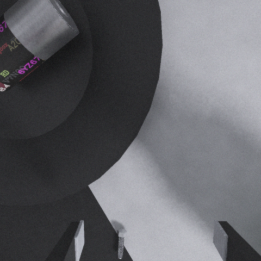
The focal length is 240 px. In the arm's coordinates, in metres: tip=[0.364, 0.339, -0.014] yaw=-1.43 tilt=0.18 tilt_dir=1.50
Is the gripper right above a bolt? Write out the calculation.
Bolt: pixel (121, 239)
Where the gripper would land: (153, 206)
Error right in the image ≈ -0.021 m
Error up in the image ≈ -0.023 m
Image right, in the arm's axes = (cos(yaw), sin(yaw)) = (cos(-1.43), sin(-1.43)) = (0.140, -0.990)
Image up, in the arm's axes = (-sin(yaw), cos(yaw)) = (0.990, 0.140)
Move = error right × image right + error up × image up = -0.021 × (0.140, -0.990) + (-0.023) × (0.990, 0.140) = (-0.026, 0.018) m
Target = tip + move = (0.364, 0.339) + (-0.026, 0.018) = (0.338, 0.357) m
Distance to move = √((-0.026)² + 0.018²) = 0.032 m
Lined up (within 0.02 m)? 0.032 ≥ 0.02, so no
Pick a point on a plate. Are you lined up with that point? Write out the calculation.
Plate: pixel (39, 113)
Where the gripper would land: (153, 206)
Error right in the image ≈ -0.080 m
Error up in the image ≈ 0.065 m
Image right, in the arm's axes = (cos(yaw), sin(yaw)) = (cos(-1.43), sin(-1.43)) = (0.140, -0.990)
Image up, in the arm's axes = (-sin(yaw), cos(yaw)) = (0.990, 0.140)
Move = error right × image right + error up × image up = -0.080 × (0.140, -0.990) + 0.065 × (0.990, 0.140) = (0.053, 0.088) m
Target = tip + move = (0.364, 0.339) + (0.053, 0.088) = (0.417, 0.427) m
Distance to move = √(0.053² + 0.088²) = 0.103 m
Lined up (within 0.02 m)? 0.103 ≥ 0.02, so no
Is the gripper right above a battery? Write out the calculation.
Battery: pixel (19, 42)
Where the gripper would land: (153, 206)
Error right in the image ≈ -0.072 m
Error up in the image ≈ 0.106 m
Image right, in the arm's axes = (cos(yaw), sin(yaw)) = (cos(-1.43), sin(-1.43)) = (0.140, -0.990)
Image up, in the arm's axes = (-sin(yaw), cos(yaw)) = (0.990, 0.140)
Move = error right × image right + error up × image up = -0.072 × (0.140, -0.990) + 0.106 × (0.990, 0.140) = (0.095, 0.086) m
Target = tip + move = (0.364, 0.339) + (0.095, 0.086) = (0.459, 0.425) m
Distance to move = √(0.095² + 0.086²) = 0.128 m
Lined up (within 0.02 m)? 0.128 ≥ 0.02, so no
